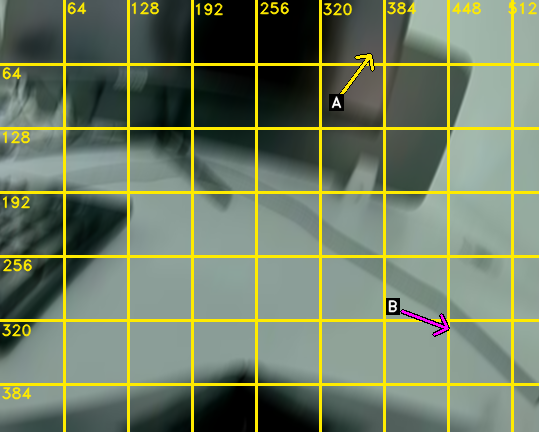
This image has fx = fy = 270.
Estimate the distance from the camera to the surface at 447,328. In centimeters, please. 17.6 cm
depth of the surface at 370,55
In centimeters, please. 27.1 cm
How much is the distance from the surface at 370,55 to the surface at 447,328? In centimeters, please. 27.7 cm
